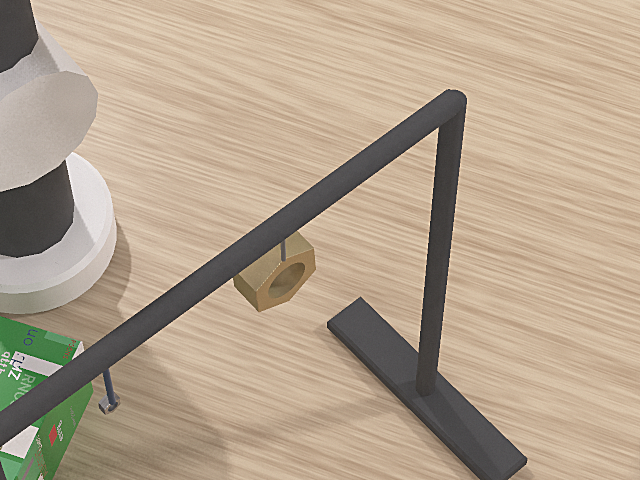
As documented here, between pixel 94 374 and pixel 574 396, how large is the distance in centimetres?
45.1

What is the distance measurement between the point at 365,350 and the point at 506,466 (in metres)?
0.122

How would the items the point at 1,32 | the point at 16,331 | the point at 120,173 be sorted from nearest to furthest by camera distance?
1. the point at 1,32
2. the point at 16,331
3. the point at 120,173

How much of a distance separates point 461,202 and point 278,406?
20.4 centimetres

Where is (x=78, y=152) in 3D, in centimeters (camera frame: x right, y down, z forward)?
(-17.3, -6.3, 130.6)

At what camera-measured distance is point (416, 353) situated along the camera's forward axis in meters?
1.204

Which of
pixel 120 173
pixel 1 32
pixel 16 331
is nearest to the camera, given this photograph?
pixel 1 32

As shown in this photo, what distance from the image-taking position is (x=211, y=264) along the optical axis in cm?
86.8

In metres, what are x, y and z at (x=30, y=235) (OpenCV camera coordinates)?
(-0.190, -0.003, 1.199)

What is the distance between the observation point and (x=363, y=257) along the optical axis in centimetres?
125.8

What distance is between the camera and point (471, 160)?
1302 millimetres

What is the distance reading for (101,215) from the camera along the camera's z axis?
1.235 meters

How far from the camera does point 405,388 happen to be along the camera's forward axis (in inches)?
46.84

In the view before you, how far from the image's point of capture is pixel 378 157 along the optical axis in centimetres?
90.2

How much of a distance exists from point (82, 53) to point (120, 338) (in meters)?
0.547

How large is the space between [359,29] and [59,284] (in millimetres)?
316

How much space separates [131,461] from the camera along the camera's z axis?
1.175m

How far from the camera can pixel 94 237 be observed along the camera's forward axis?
1.226m

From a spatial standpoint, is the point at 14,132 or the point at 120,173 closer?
the point at 14,132

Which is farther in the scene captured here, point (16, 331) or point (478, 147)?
point (478, 147)

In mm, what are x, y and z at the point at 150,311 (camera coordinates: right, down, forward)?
(-79, 33, 854)

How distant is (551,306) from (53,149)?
0.356 metres
